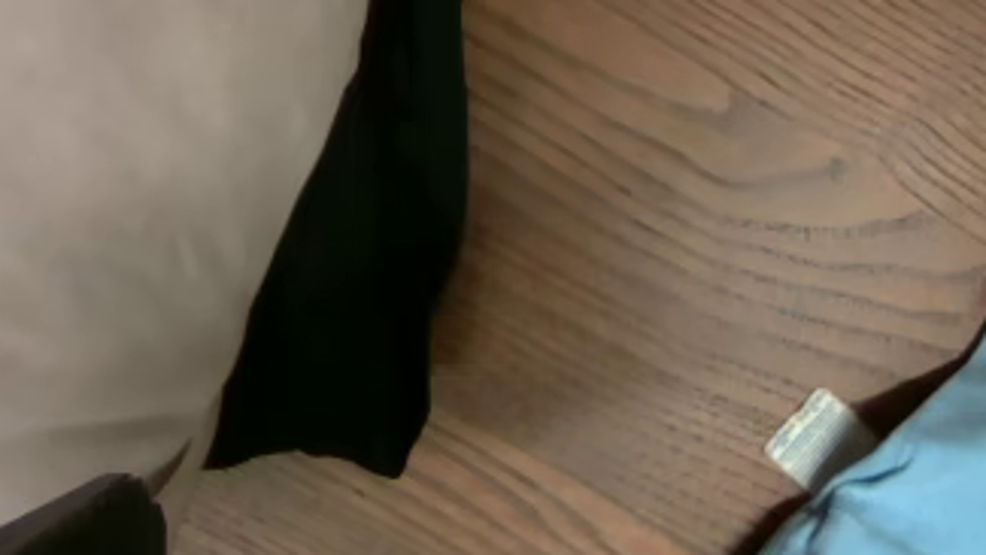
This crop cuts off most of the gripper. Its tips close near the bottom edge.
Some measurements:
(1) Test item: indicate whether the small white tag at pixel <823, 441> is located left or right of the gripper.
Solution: I'd say right.
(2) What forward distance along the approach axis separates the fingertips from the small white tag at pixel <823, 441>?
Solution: 15.9 cm from the fingertips.
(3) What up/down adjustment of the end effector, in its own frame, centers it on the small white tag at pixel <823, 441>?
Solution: You'd move 12.6 cm down.
